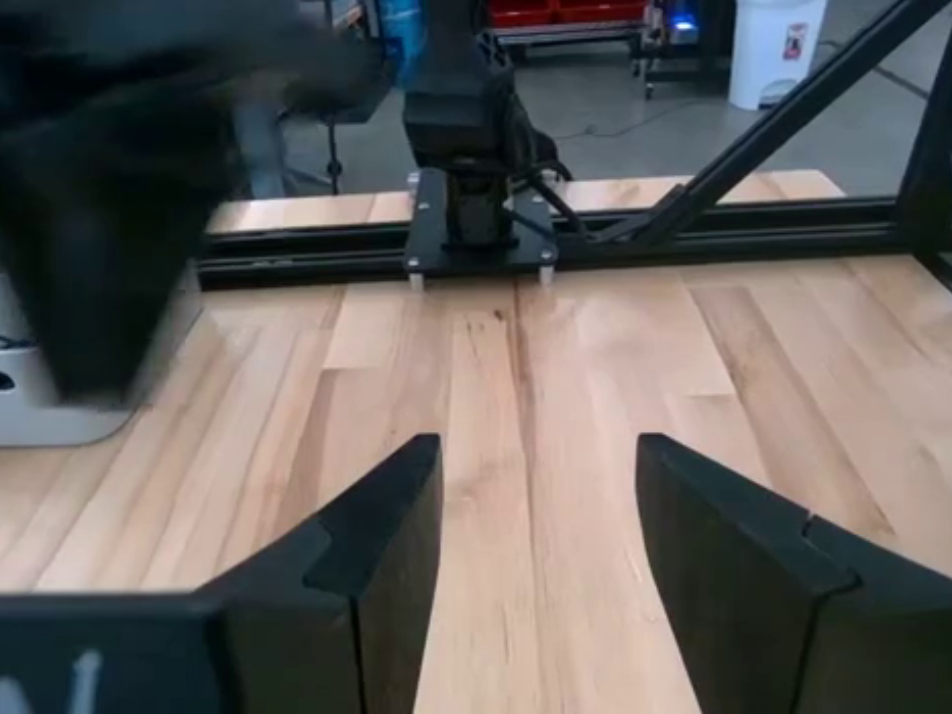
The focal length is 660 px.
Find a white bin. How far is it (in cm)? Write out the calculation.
Position in the image: (789, 21)
Endpoints: (735, 41), (816, 46)
Size in the image = sqrt((816 - 735)**2 + (46 - 41)**2) = 81 px
Real size ~ 39.1 cm
Depth = focal length * real size / size in the image = 660 * 39.1 / 81 = 318.6 cm
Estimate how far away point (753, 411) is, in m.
0.408
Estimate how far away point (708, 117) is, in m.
3.253
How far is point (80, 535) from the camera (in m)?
0.361
